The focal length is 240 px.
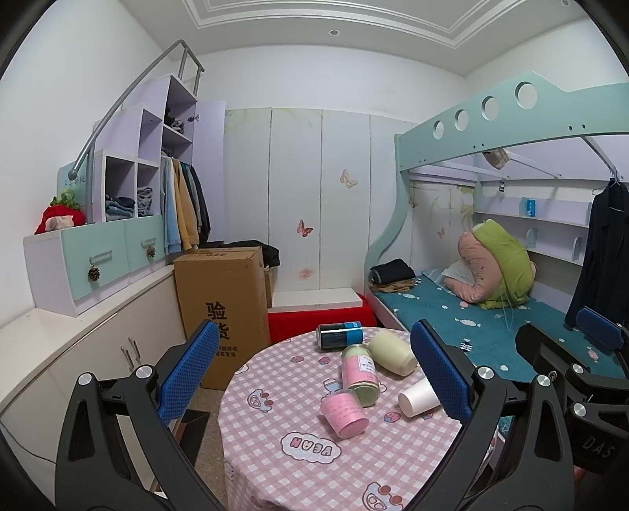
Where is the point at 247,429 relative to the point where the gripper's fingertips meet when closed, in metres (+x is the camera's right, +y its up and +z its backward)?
(-0.116, -0.265, -0.188)

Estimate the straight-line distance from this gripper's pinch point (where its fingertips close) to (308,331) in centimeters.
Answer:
149.9

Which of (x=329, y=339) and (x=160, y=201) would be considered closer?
(x=329, y=339)

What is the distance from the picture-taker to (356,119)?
1.704 metres

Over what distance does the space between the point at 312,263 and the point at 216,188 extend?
36.48 inches

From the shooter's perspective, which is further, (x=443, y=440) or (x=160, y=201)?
(x=160, y=201)

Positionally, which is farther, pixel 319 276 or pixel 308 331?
pixel 319 276

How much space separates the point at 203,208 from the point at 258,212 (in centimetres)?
41.4

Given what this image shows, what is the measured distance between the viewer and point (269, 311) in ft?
5.027

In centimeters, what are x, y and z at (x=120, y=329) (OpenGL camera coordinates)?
(-68.4, -26.8, -61.2)

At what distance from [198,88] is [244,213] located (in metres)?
1.196

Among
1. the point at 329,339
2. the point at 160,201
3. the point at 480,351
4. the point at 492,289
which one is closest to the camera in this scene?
the point at 329,339

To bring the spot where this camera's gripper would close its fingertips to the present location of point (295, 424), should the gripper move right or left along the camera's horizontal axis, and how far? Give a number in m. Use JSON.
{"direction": "left", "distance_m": 0.034}

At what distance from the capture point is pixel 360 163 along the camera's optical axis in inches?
69.68

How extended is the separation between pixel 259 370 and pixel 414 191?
5.991 feet

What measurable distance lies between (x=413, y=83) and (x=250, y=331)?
2.397m

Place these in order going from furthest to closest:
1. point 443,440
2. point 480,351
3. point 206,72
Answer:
point 206,72 → point 480,351 → point 443,440

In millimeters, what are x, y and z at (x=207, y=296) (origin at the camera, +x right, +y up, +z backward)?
(-535, -214, -1100)

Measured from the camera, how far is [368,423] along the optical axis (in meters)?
0.306

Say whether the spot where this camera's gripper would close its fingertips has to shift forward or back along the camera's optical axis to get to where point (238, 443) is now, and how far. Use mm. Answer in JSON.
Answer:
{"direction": "forward", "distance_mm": 154}

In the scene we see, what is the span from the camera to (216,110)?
58.59 inches

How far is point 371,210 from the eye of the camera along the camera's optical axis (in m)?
1.849

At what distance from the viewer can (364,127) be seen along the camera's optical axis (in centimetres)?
172.2

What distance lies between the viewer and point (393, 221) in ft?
6.101

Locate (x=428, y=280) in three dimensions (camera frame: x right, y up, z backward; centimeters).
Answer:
(96.0, -23.4, -189.5)

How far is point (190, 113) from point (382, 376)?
6.527 ft

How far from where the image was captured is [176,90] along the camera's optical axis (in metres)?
1.141
